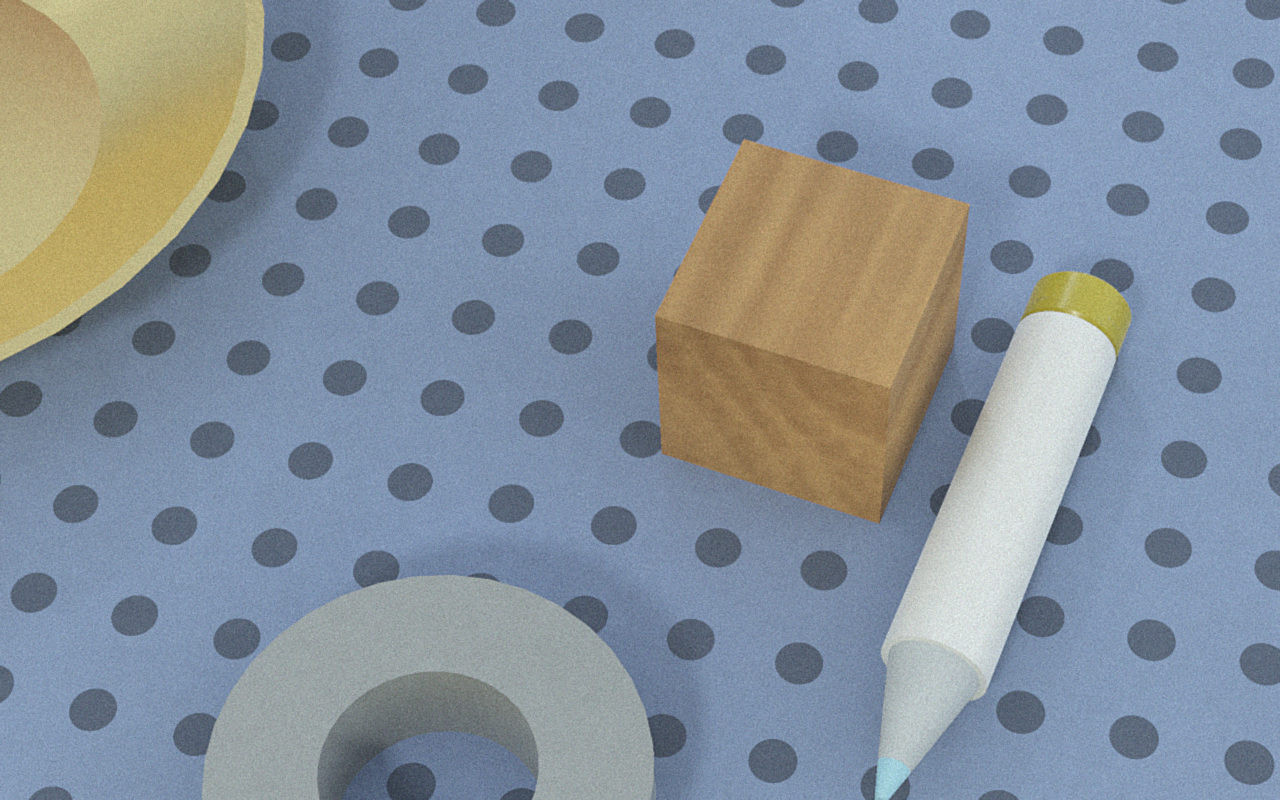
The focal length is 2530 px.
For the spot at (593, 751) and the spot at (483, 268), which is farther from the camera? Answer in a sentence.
Seen from the camera, of the spot at (593, 751) and the spot at (483, 268) the further one is the spot at (483, 268).
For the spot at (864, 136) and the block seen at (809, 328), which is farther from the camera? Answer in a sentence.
Seen from the camera, of the spot at (864, 136) and the block seen at (809, 328) the further one is the spot at (864, 136).
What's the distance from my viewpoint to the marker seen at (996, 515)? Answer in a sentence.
The marker seen at (996, 515) sits 0.387 m from the camera.
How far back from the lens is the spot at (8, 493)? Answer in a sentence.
Seen from the camera, the spot at (8, 493) lies at a depth of 0.416 m.
